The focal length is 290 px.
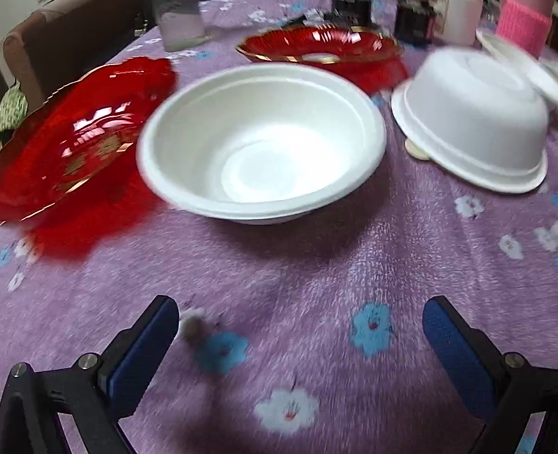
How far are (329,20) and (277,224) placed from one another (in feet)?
1.174

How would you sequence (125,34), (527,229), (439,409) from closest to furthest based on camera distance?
(439,409), (527,229), (125,34)

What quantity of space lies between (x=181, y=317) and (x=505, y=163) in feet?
0.724

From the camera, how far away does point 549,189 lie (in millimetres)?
158

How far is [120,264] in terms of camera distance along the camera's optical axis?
0.155m

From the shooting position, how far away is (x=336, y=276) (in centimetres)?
14.0

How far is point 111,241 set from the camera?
16.4 cm

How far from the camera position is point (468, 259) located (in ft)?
0.452

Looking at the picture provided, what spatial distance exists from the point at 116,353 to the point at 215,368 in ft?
0.189

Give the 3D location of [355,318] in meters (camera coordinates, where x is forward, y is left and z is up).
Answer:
(0.127, -0.035, -0.043)

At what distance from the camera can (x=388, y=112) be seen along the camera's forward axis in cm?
21.2

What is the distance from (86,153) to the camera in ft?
0.727

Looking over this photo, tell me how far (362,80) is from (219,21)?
13.32 inches

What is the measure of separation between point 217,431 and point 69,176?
231mm

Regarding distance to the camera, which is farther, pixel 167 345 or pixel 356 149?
pixel 356 149

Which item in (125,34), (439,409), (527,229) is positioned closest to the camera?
(439,409)

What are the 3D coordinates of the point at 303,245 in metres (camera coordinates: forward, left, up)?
(0.152, -0.013, -0.010)

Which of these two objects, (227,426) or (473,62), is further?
(473,62)

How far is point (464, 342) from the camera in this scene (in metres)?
0.071

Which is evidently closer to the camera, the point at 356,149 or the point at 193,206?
the point at 193,206

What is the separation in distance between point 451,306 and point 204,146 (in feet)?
0.540

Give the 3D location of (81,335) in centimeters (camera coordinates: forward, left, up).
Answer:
(13.0, 11.4, -6.3)

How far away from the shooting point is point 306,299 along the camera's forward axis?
0.135 m
